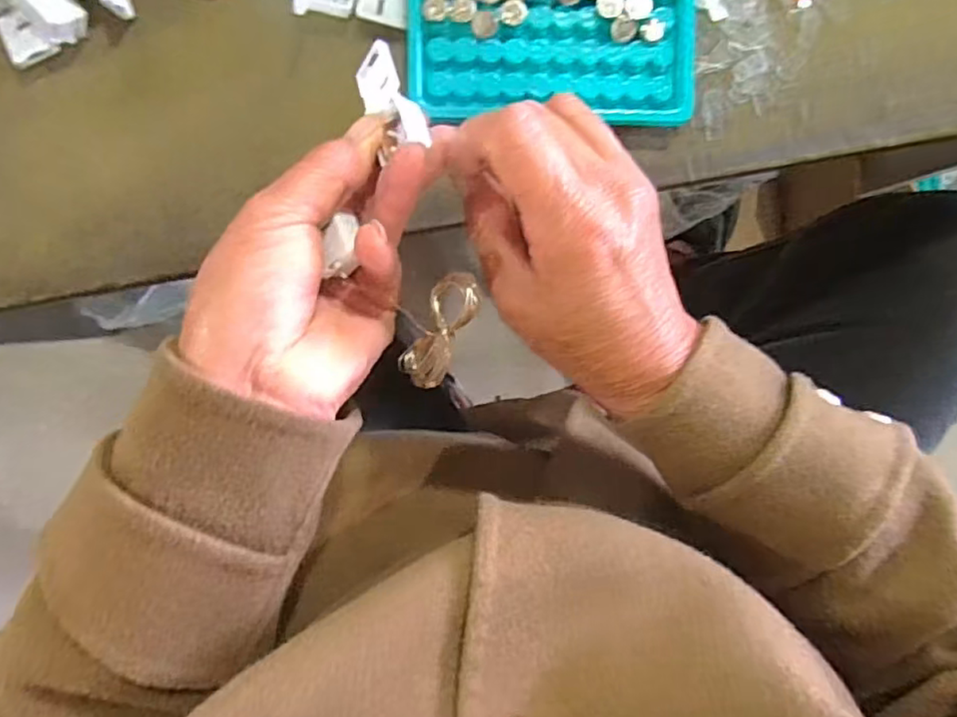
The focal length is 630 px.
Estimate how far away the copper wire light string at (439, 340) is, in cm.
26.2
